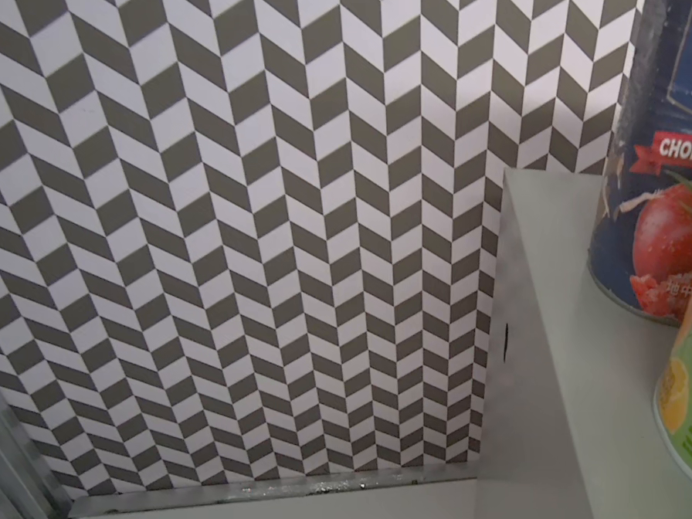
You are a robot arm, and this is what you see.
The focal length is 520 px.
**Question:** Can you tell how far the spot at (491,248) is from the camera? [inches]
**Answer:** about 17.8 in

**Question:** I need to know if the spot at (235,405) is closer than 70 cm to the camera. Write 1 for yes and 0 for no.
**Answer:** 1

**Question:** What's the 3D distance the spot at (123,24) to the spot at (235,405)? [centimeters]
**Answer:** about 29.9 cm

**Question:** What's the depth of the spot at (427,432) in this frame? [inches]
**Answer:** about 22.0 in

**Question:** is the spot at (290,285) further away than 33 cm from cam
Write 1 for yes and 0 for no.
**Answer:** 1

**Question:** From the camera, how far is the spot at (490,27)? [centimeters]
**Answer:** about 37.8 cm

